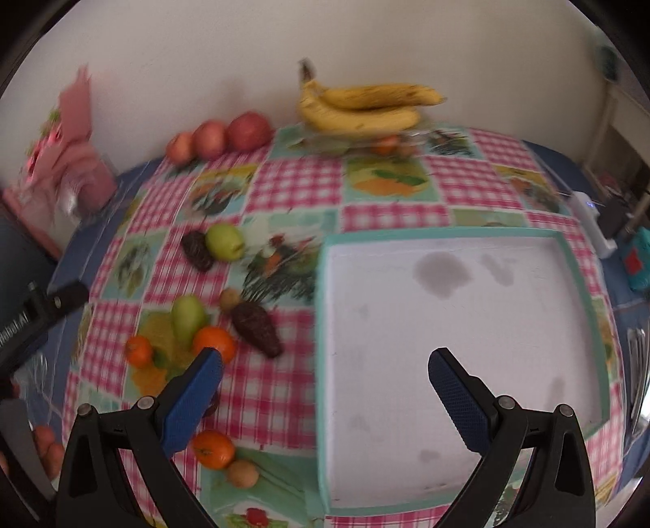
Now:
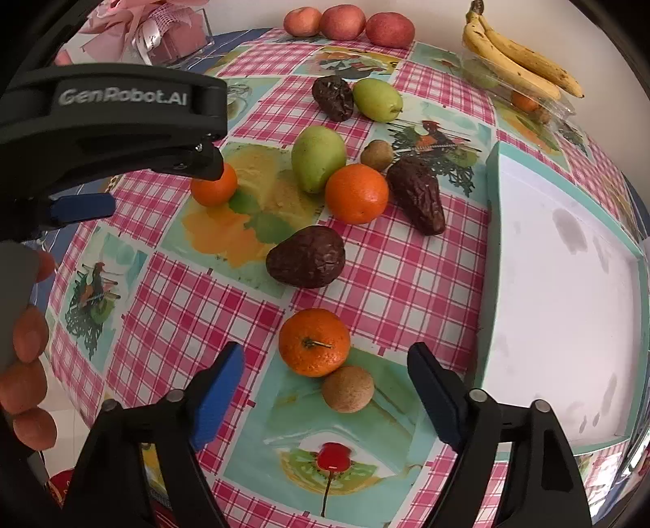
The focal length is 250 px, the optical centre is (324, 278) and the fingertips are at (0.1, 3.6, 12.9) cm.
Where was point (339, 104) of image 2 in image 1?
[199, 260]
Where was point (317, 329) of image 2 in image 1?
[206, 444]
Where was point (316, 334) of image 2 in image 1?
[206, 447]
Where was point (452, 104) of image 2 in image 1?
[296, 203]
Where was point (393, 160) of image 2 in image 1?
[241, 300]
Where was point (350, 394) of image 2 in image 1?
[239, 478]
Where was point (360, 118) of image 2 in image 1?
[220, 262]
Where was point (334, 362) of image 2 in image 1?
[224, 460]
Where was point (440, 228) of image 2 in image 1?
[278, 351]
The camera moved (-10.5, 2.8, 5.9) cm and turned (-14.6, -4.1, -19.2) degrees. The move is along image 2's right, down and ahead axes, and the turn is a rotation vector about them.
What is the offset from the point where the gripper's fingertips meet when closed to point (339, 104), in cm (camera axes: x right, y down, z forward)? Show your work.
Match in image 1: (199, 260)
Lens distortion: too large to triangulate
Depth by eye ≈ 17.5 cm
Right of the camera ≈ 1.3 cm
Down from the camera ≈ -14.9 cm
From the fingertips = (right, down, depth) − fingertips = (1.3, -14.9, 17.5) − (0.1, 3.6, 12.9) = (1.2, -18.5, 4.6) cm
Would the fingertips close on that exact spot? no
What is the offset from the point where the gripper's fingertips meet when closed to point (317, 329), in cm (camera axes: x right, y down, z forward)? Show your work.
Match in image 1: (206, 444)
Lens distortion: too large to triangulate
Depth by eye ≈ 11.4 cm
Right of the camera = (x − centre x) × depth / focal length = (317 − 324) × 11.4 / 250 = -0.3 cm
Down from the camera = (y − centre y) × depth / focal length = (329 − 278) × 11.4 / 250 = 2.3 cm
From the fingertips = (right, down, depth) − fingertips = (-0.3, 2.3, 11.4) − (0.1, 3.6, 12.9) = (-0.4, -1.3, -1.5) cm
Would the fingertips close on that exact spot? maybe
